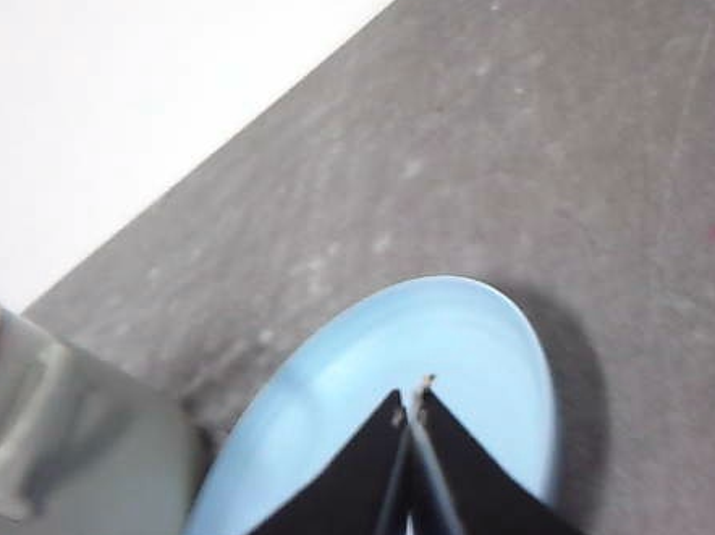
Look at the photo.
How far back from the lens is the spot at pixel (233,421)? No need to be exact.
44 cm
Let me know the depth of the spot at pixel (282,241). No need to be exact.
56 cm
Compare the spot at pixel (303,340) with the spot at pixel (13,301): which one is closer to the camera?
the spot at pixel (303,340)
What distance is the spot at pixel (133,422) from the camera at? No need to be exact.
36 cm
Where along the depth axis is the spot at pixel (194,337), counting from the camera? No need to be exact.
57 cm
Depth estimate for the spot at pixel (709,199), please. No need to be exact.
27 cm
